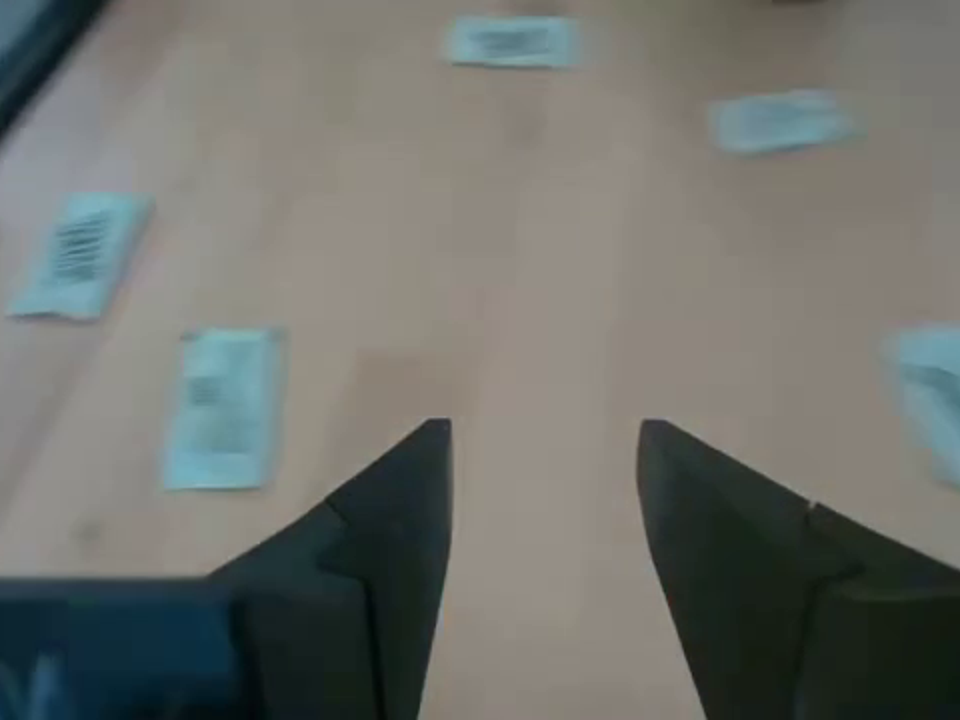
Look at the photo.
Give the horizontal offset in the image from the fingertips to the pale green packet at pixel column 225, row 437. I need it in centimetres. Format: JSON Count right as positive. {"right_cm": -10.0}
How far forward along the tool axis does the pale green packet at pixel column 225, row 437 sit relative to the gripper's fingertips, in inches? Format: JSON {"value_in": 4.0}
